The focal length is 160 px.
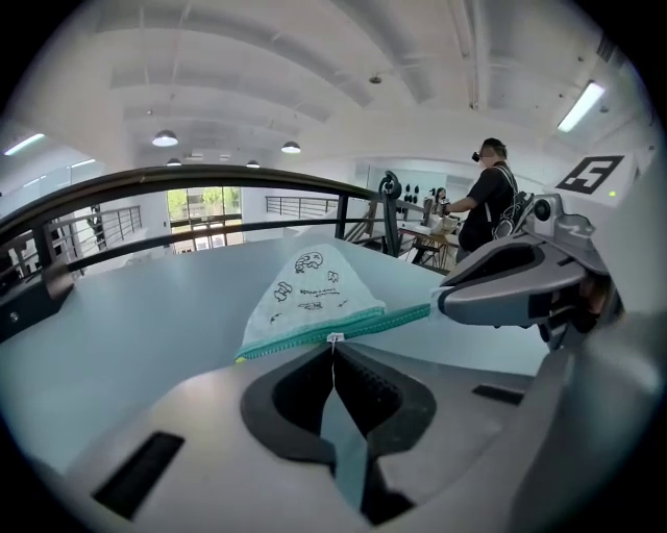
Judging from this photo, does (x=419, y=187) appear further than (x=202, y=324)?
Yes

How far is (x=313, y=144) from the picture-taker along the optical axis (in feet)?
15.050

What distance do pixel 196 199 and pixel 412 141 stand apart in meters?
6.958

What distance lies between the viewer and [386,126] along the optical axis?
3.126 m

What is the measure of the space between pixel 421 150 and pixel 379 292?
13.836 ft

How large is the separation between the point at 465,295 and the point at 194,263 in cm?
49.7

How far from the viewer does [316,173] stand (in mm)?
4927

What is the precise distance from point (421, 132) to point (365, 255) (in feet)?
13.906

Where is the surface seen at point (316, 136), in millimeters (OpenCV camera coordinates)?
(-551, -4383, 4424)

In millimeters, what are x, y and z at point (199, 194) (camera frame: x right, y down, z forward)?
(-4798, -2619, 4395)

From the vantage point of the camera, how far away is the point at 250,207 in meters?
6.093

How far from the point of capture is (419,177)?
3.969 m

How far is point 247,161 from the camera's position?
5.079 meters

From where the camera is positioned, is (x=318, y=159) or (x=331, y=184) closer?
(x=331, y=184)

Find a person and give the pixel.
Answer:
[488,203]

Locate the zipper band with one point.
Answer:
[423,311]

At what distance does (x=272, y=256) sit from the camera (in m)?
0.418

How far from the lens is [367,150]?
3666 millimetres

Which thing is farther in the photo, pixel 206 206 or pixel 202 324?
pixel 206 206
